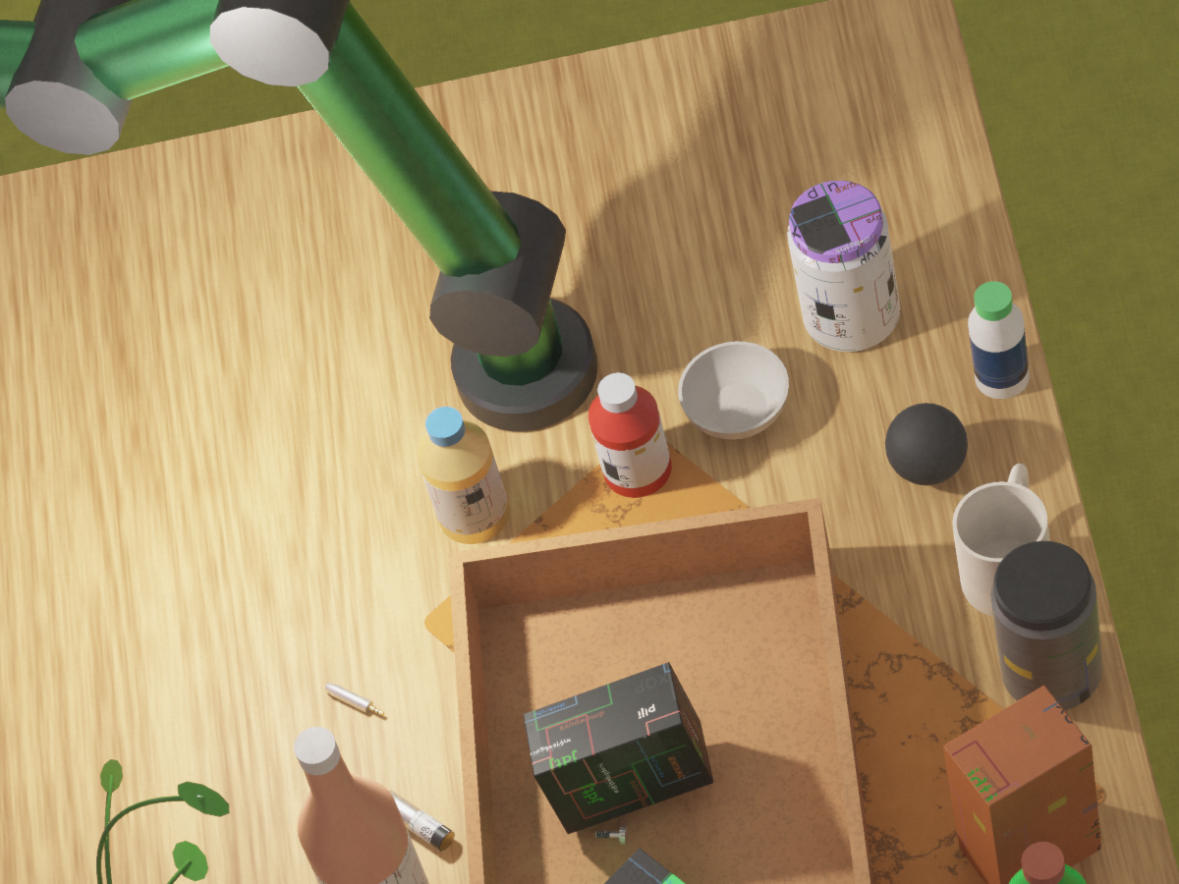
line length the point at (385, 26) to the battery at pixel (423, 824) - 1.57 m
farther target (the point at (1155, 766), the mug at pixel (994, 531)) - the point at (1155, 766)
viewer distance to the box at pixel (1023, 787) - 2.80 m
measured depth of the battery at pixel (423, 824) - 3.02 m
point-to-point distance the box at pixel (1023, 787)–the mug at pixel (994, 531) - 0.34 m
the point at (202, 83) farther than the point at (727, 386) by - 1.16 m
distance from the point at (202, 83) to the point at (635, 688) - 1.60 m
